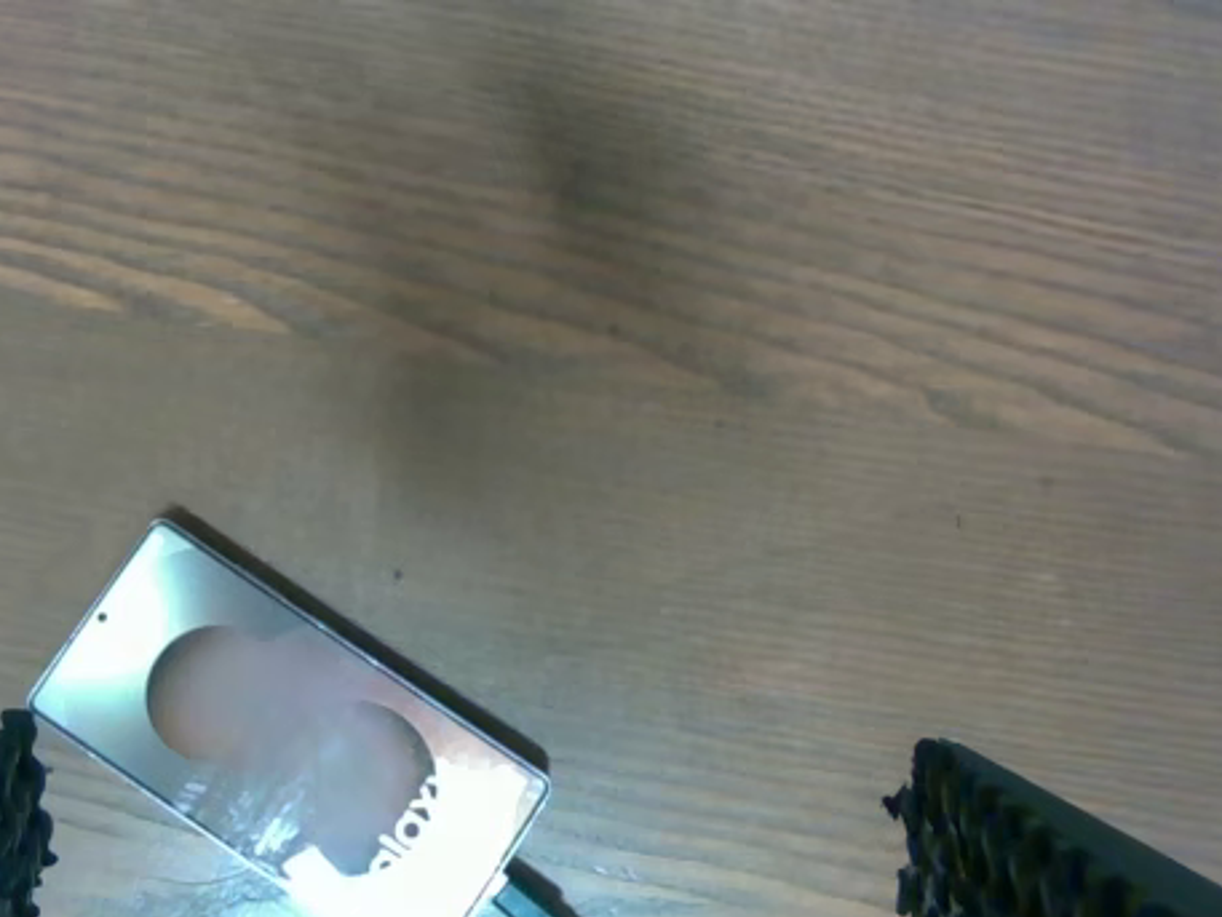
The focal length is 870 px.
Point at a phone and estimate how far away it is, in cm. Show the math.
Position in the image: (217, 685)
Endpoints: (99, 600), (491, 884)
Apparent size = √((491 - 99)² + (884 - 600)²) = 484 px
Real size ≈ 16.1 cm
Depth = focal length · real size / apparent size = 870 · 16.1 / 484 = 28.9 cm
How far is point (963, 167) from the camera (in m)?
0.343
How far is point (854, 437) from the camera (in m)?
0.324
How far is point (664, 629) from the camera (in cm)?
30.9
